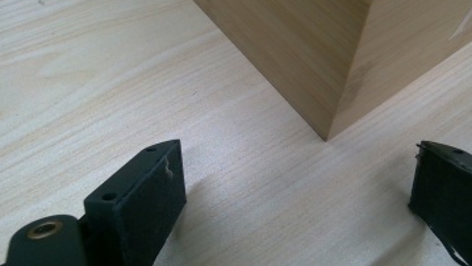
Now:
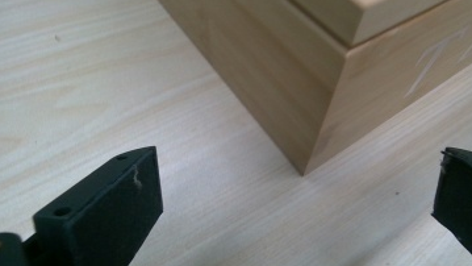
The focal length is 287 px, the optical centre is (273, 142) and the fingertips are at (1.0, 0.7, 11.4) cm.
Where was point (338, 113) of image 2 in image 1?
[371, 49]
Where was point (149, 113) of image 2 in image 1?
[143, 78]
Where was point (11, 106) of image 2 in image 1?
out of view
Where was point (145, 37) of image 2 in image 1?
out of view
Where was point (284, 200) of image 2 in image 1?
[304, 171]
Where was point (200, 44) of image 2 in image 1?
out of view
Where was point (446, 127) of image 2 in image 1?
out of view
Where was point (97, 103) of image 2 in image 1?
[85, 69]
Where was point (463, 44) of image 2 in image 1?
out of view
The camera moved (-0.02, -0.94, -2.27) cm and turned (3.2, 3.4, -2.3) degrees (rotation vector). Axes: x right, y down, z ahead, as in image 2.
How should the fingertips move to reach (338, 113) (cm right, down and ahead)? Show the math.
In image 1: (371, 49)
Lens distortion: small
Without the rotation = (371, 49) rotated by (-3.2, -3.4, 2.3) degrees = (354, 71)
Shift in y = 71 - 113 = -42 px
Pixels from centre = 71 - 142 = -71 px
Depth = (focal length * move down - pixels from centre * move ahead) / shift = (287 * (-0.94) - (-71) * (-2.27)) / (-42) = (-269.78 - 161.17) / (-42) = -430.95 / (-42) = 10.3 cm
Right of the camera = (x - centre x) * depth / focal length = (338 - 273) * 10.3 / 287 = 2.3 cm
Down from the camera = (y - centre y) * depth / focal length = (113 - 142) * 10.3 / 287 = -1.0 cm
Offset = (right, down, depth) - fingertips = (2.3, -1.0, 10.3) - (1.0, 0.7, 11.4) = (1.3, -1.7, -1.1) cm
Is that point where the fingertips would close? no
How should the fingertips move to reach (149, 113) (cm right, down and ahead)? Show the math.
In image 1: (143, 78)
Lens distortion: small
Without the rotation = (143, 78) rotated by (-3.2, -3.4, 2.3) degrees = (126, 87)
Shift in y = 87 - 113 = -26 px
Pixels from centre = 87 - 142 = -55 px
Depth = (focal length * move down - pixels from centre * move ahead) / shift = (287 * (-0.94) - (-55) * (-2.27)) / (-26) = (-269.78 - 124.85) / (-26) = -394.63 / (-26) = 15.2 cm
Right of the camera = (x - centre x) * depth / focal length = (149 - 273) * 15.2 / 287 = -6.6 cm
Down from the camera = (y - centre y) * depth / focal length = (113 - 142) * 15.2 / 287 = -1.5 cm
Offset = (right, down, depth) - fingertips = (-6.6, -1.5, 15.2) - (1.0, 0.7, 11.4) = (-7.6, -2.2, 3.8) cm
Is that point where the fingertips would close? no
